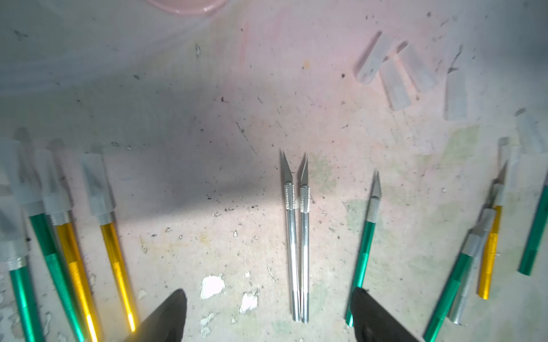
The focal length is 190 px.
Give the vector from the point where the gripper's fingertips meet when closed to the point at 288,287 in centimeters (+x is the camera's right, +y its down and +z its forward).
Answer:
(1.8, 3.7, 7.4)

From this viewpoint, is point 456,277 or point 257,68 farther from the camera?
point 456,277

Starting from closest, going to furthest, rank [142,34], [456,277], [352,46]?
[142,34]
[352,46]
[456,277]

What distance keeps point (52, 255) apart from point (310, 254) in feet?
0.635

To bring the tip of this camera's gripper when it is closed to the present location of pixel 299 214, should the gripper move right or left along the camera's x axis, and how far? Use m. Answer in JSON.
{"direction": "right", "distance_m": 0.026}

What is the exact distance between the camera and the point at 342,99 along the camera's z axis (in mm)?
159

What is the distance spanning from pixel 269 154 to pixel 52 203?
0.511 feet

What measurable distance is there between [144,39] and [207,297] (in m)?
0.186

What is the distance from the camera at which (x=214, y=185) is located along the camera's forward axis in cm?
15.0

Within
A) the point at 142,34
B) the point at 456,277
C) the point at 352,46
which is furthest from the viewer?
the point at 456,277

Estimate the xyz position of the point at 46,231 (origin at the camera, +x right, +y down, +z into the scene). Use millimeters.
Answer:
(-155, 32, 134)

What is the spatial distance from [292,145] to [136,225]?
13.2cm

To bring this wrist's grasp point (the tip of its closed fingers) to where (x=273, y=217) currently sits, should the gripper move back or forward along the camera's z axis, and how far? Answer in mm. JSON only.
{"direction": "forward", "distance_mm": 65}

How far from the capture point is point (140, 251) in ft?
0.482

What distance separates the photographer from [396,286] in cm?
18.7

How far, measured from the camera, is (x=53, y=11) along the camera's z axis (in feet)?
0.402

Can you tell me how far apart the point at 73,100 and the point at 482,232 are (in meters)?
0.360

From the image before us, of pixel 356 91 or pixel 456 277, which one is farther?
pixel 456 277

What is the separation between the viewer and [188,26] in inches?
5.30

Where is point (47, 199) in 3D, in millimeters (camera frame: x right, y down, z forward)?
(-153, 11, 133)

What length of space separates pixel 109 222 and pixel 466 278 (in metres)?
0.322

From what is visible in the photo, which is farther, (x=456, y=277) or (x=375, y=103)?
(x=456, y=277)

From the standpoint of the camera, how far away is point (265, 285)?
0.543ft

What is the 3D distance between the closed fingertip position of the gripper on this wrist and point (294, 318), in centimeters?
10.3

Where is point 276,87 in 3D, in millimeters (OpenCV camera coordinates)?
(6, -69, 150)

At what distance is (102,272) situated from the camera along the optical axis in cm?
14.4

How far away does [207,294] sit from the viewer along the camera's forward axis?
159 mm
